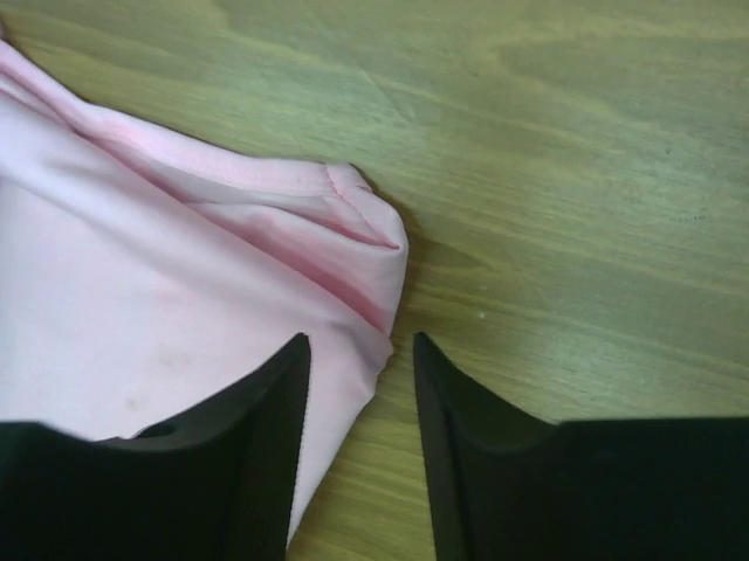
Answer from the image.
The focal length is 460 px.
[request] How far ahead, along the approach direction, is the pink cloth at (x=167, y=257) from the gripper fingers? Reply in plain English.
[reply] 5.8cm.
[request] Operator check: the pink cloth at (x=167, y=257) left or right of TCP? Reply in plain English.
[reply] It's left for the pink cloth at (x=167, y=257).
